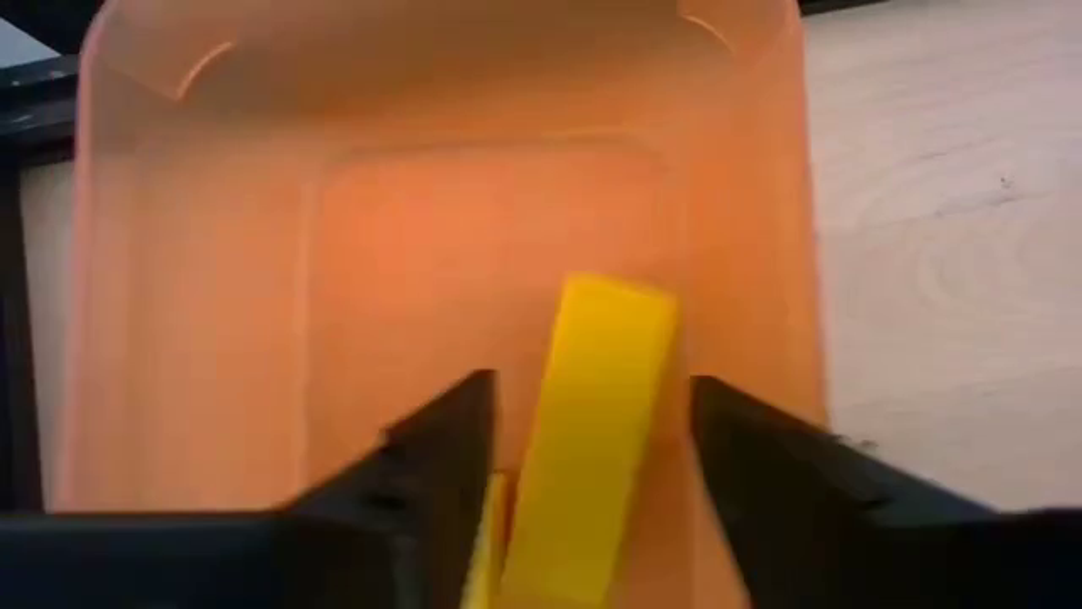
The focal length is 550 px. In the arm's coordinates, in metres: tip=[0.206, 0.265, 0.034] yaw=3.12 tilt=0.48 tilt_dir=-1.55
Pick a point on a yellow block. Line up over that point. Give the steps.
Yellow block: pixel (590, 430)
Spot straight below the gripper: (593, 403)
Error right in the image ≈ -0.001 m
Error up in the image ≈ -0.006 m
Image right, in the arm's axes = (cos(yaw), sin(yaw)) = (cos(3.12), sin(3.12)) = (-1.000, 0.022)
Image up, in the arm's axes = (-sin(yaw), cos(yaw)) = (-0.022, -1.000)
Move = error right × image right + error up × image up = -0.001 × (-1.000, 0.022) + (-0.006) × (-0.022, -1.000) = (0.001, 0.006) m
Target = tip + move = (0.206, 0.265) + (0.001, 0.006) = (0.207, 0.271) m
Length of the move = √(0.001² + 0.006²) = 0.006 m
Lined up already (within 0.02 m)? 0.006 < 0.02, so yes
